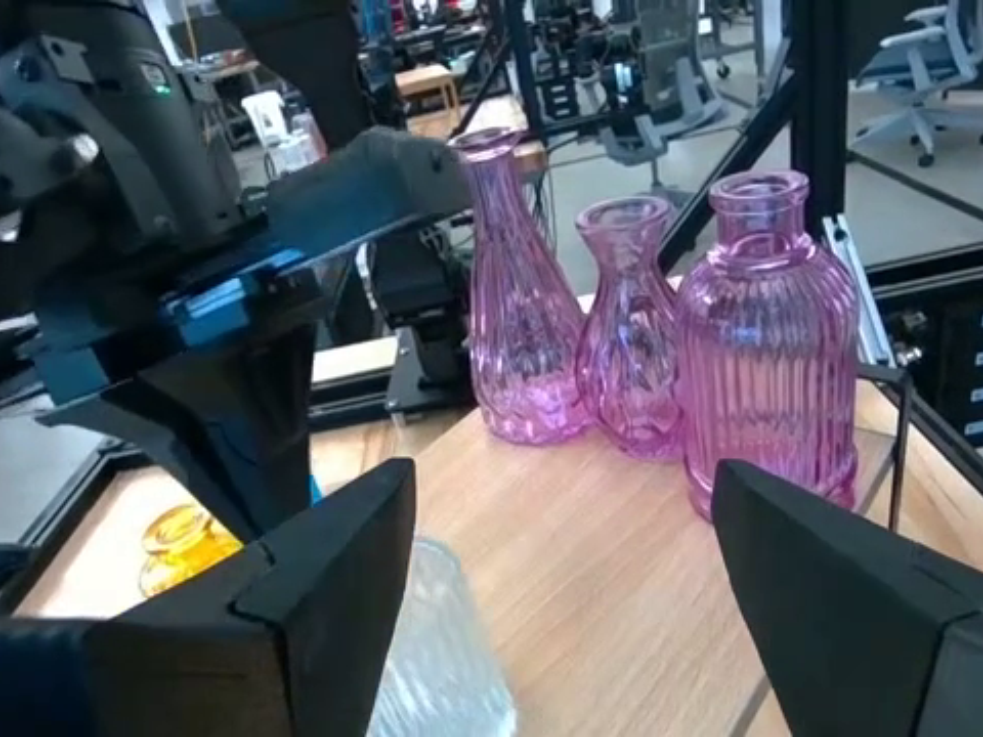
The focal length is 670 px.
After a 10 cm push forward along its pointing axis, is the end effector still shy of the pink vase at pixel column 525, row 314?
yes

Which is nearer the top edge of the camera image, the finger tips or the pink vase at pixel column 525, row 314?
the pink vase at pixel column 525, row 314

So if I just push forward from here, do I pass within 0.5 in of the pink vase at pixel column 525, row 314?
no

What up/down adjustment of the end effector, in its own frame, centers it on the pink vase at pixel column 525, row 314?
2.6 cm down

